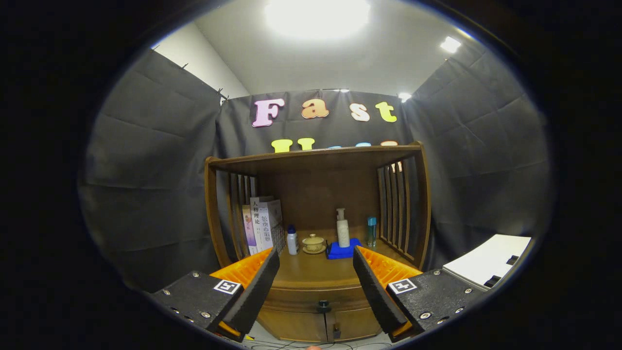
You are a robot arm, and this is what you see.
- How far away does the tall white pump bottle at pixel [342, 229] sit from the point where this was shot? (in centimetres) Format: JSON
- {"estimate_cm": 58.3}
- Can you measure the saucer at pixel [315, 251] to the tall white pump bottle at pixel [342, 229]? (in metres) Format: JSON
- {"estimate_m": 0.144}
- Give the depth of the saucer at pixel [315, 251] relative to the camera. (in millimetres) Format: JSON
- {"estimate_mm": 545}
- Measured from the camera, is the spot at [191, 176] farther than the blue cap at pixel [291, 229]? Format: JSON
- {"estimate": true}
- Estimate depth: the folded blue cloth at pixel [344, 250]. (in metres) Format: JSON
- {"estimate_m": 0.538}
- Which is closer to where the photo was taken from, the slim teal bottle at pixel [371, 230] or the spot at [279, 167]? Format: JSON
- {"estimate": "spot at [279, 167]"}
